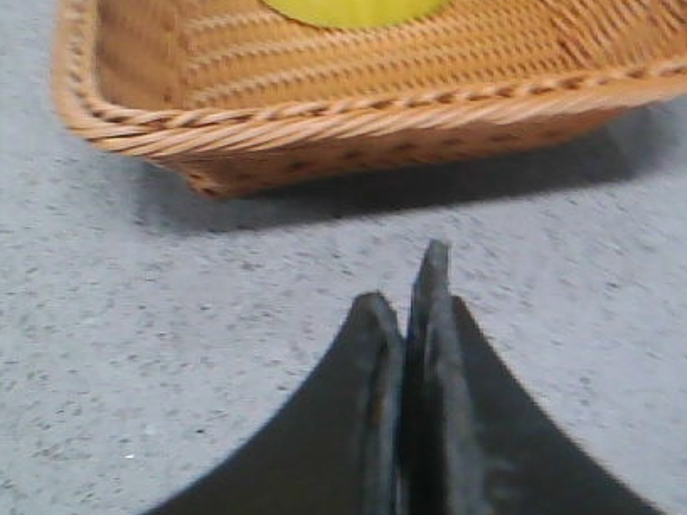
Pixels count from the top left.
Query: If I'm looking through this camera, how far away is the brown basket at <384, 110>? No need to be exact.
Result: 27 cm.
Query: Along the viewing direction, how far away is the spot at pixel <455, 384>? No need to be exact.
Result: 9 cm.
Query: How far does the spot at pixel <95, 399> lie from the point of view of this shot? No need to be exact.
Result: 29 cm.
Query: Work out whether the spot at pixel <142, 9> or the spot at pixel <447, 313> is the more distant one.
Result: The spot at pixel <142, 9>.
Query: Quick one: the spot at pixel <270, 241> or the spot at pixel <324, 455>, which is farther out from the camera?
Result: The spot at pixel <270, 241>.
